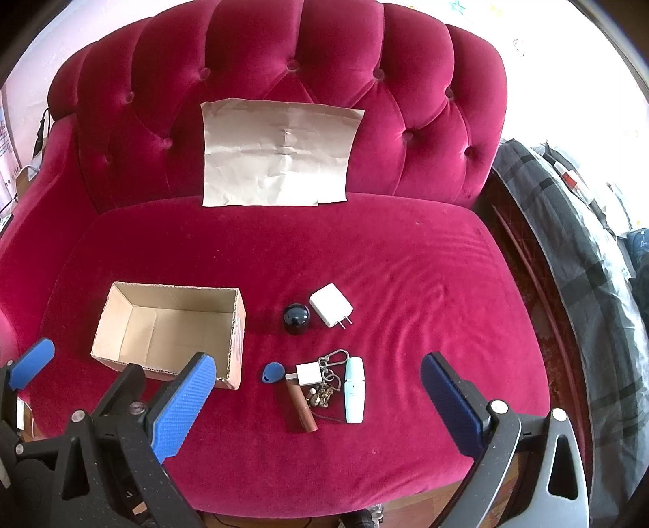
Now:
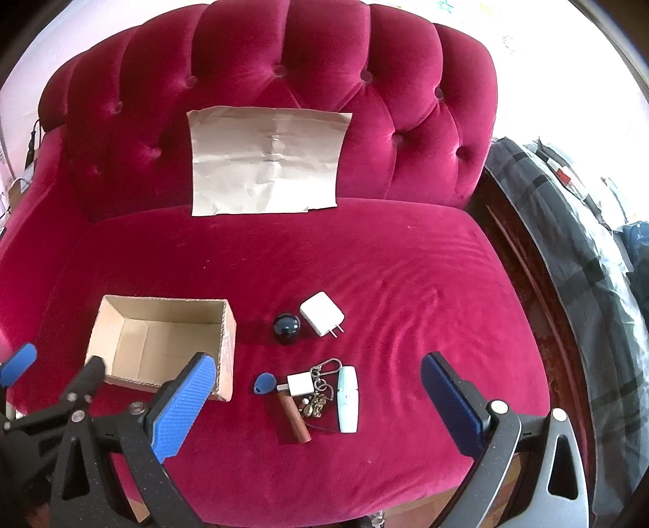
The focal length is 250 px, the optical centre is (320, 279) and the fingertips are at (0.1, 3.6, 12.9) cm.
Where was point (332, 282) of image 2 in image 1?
[340, 275]
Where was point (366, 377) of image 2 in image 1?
[372, 369]
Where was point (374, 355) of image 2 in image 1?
[380, 347]
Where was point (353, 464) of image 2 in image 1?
[357, 455]
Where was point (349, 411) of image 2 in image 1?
[355, 402]
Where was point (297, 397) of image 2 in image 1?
[305, 386]
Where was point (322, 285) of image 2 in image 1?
[331, 277]
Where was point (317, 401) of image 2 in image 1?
[324, 391]
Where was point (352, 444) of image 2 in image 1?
[356, 436]
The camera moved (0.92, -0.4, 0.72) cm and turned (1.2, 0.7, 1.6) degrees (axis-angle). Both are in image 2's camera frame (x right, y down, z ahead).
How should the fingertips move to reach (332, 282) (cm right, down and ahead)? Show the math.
Same point in image 1: (340, 275)
Lens distortion: small
Without the rotation = (340, 275) rotated by (-1.2, -0.7, -1.6) degrees = (337, 280)
Disparity in x = 337 - 332 = 5 px, too small to triangulate
Estimated depth ~ 38.6 cm
Right of the camera = (x - centre x) * depth / focal length = (332 - 320) * 38.6 / 250 = 1.9 cm
Down from the camera = (y - centre y) * depth / focal length = (282 - 279) * 38.6 / 250 = 0.5 cm
From the fingertips = (right, down, depth) - fingertips = (1.9, 0.5, 38.6) - (0.1, 3.6, 12.9) = (1.8, -3.1, 25.7) cm
Between the fingers? no
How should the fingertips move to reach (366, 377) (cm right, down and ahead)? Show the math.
Same point in image 1: (372, 369)
Lens distortion: small
Without the rotation = (372, 369) rotated by (-1.2, -0.7, -1.6) degrees = (372, 373)
Disparity in x = 372 - 366 = 6 px, too small to triangulate
Estimated depth ~ 31.8 cm
Right of the camera ~ 6.3 cm
Down from the camera ~ 13.4 cm
From the fingertips = (right, down, depth) - fingertips = (6.3, 13.4, 31.8) - (0.1, 3.6, 12.9) = (6.2, 9.8, 18.9) cm
Between the fingers? no
